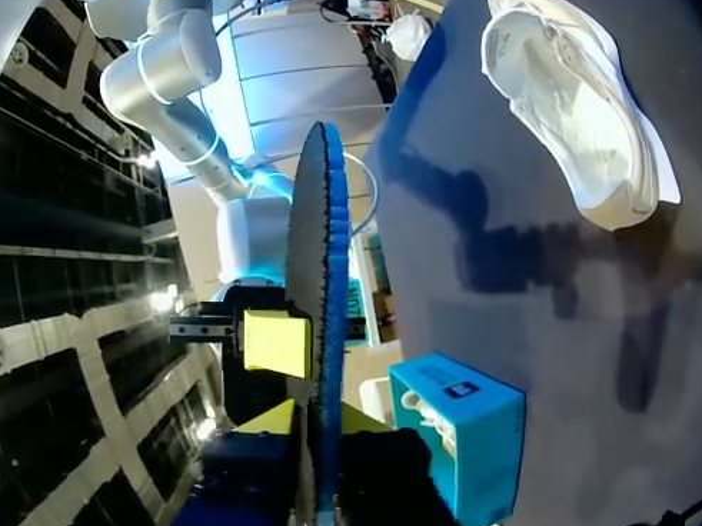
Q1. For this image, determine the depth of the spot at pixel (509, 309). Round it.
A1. about 44 cm

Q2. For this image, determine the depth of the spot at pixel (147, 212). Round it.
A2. about 558 cm

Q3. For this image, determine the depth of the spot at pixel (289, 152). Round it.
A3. about 210 cm

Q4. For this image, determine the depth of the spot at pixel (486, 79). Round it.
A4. about 35 cm

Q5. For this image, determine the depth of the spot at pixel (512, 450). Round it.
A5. about 39 cm

